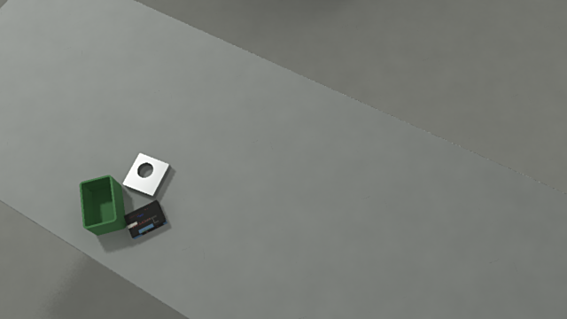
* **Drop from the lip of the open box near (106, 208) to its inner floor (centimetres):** 4.8cm
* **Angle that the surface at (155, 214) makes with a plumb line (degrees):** 90°
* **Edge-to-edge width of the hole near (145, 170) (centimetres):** 3.4cm
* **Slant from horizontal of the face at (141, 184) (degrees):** 1°
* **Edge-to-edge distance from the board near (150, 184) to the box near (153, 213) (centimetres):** 1.0cm
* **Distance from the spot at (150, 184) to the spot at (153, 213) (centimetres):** 6.0cm
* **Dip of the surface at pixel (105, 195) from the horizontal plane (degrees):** 0°
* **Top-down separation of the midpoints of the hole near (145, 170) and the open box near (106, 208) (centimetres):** 10.4cm
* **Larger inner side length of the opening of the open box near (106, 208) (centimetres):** 8.9cm
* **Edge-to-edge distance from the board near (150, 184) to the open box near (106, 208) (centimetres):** 0.8cm
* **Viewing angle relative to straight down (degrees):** 23°
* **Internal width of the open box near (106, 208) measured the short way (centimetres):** 5.6cm
